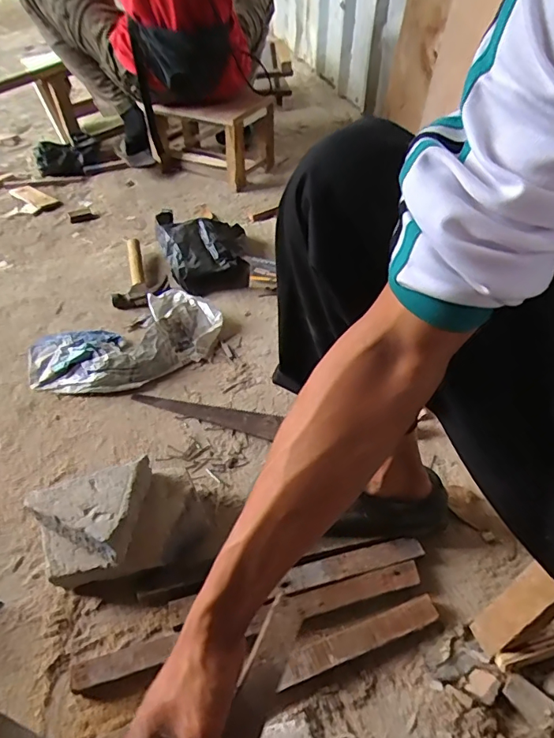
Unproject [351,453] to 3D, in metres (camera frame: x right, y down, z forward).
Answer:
(0.054, 0.061, 0.348)

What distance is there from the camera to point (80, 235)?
4.233ft

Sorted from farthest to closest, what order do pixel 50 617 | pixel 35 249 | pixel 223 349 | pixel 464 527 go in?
pixel 35 249 > pixel 223 349 > pixel 464 527 > pixel 50 617

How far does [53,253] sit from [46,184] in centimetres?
38.1

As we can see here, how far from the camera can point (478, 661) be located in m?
0.578

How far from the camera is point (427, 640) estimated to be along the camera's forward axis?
0.596m

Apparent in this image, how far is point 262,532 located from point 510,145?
29.1 centimetres

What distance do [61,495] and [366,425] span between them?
41.8 centimetres

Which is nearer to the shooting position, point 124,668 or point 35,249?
point 124,668

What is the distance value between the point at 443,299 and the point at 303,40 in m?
2.710

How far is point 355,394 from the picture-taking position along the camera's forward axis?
0.343 meters

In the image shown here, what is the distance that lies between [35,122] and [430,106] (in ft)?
4.565

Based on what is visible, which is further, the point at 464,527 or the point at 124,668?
the point at 464,527

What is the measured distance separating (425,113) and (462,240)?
1.269 metres

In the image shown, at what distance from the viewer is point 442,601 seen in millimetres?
632

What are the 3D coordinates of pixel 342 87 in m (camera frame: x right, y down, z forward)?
(0.285, -1.222, 2.097)

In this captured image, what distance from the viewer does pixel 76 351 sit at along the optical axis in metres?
0.896

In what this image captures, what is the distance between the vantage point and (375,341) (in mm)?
336

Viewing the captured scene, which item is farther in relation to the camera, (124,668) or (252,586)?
(124,668)

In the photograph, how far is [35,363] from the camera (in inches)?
35.78

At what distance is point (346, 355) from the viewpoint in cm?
34.4

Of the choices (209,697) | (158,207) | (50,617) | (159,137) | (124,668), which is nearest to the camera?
(209,697)

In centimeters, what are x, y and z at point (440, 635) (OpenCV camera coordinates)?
(20.2, 33.0, 59.8)
